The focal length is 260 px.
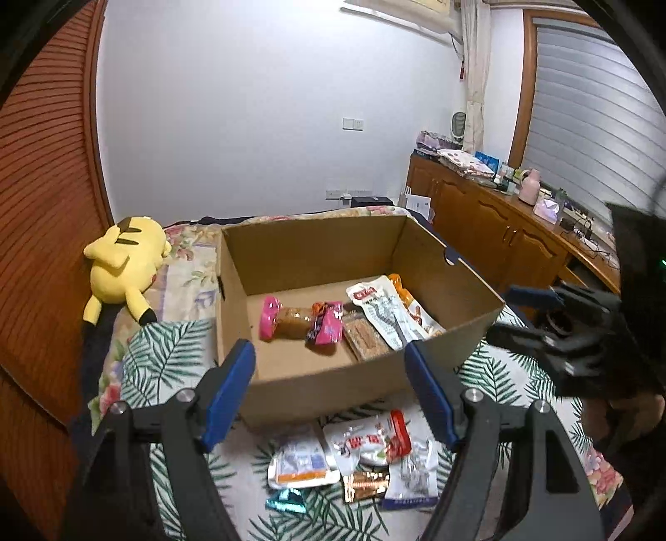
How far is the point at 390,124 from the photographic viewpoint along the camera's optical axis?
5.994ft

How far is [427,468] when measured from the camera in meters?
0.198

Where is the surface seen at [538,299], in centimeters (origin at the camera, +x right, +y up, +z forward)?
(18.1, -2.0, 16.9)

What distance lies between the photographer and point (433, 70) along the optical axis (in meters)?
1.559

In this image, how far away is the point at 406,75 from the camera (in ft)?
5.120

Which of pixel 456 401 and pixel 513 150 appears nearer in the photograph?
pixel 456 401

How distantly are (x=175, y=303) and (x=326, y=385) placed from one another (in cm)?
70.3

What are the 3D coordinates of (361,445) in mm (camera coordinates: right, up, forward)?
(32, -176, 222)

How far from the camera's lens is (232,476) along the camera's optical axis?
188 mm

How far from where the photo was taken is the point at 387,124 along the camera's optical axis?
1821 mm

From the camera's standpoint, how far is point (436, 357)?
251 mm

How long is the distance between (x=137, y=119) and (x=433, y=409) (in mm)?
2109

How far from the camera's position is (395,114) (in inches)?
69.98

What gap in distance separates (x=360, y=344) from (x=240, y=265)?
0.210 m

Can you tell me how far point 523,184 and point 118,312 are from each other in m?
2.170

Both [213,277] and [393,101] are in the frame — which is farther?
[393,101]

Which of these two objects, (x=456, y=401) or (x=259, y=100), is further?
(x=259, y=100)
